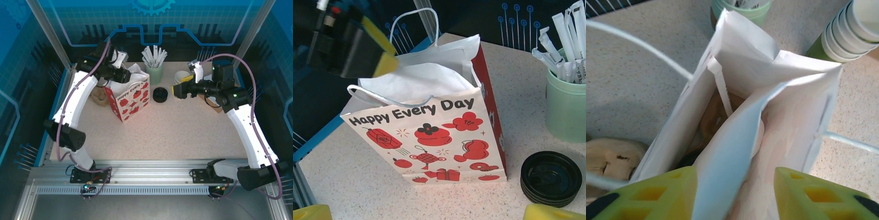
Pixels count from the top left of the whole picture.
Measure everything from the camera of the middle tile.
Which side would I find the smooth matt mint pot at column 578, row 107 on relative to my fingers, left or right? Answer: Right
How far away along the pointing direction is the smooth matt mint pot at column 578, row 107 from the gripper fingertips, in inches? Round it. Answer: 11 inches
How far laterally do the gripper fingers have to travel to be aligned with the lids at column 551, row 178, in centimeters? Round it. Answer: Right: 22 centimeters
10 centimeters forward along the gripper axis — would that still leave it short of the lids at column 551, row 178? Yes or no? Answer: Yes
